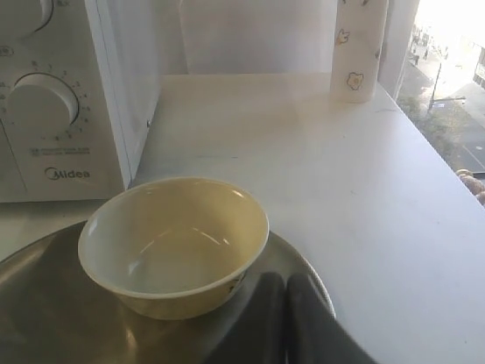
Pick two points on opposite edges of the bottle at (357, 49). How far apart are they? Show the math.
Real size ≈ 6.3 cm
Endpoints: (335, 47), (381, 52)
Size in the image = √((381 - 335)² + (52 - 47)²) = 46 px
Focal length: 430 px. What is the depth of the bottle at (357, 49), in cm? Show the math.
Depth = focal length × real size / size in the image = 430 × 6.3 / 46 = 58.9 cm
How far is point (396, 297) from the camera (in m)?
0.329
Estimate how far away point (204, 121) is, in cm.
58.5
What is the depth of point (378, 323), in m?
0.309
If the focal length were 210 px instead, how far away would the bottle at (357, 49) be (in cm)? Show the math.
Depth = focal length × real size / size in the image = 210 × 6.3 / 46 = 28.8 cm
